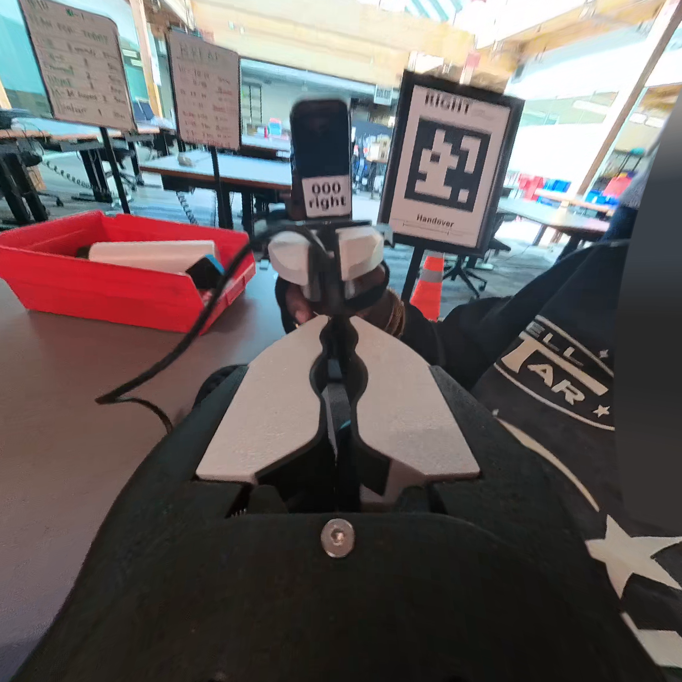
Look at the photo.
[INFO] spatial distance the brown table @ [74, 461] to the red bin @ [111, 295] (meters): 0.23
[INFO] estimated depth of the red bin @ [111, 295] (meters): 0.39
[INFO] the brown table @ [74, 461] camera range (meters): 0.26
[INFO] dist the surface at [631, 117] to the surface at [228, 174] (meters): 5.82
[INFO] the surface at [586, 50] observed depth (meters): 4.26
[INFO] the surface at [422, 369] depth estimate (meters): 0.09
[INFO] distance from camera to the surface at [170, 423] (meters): 0.30
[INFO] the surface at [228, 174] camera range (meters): 1.55
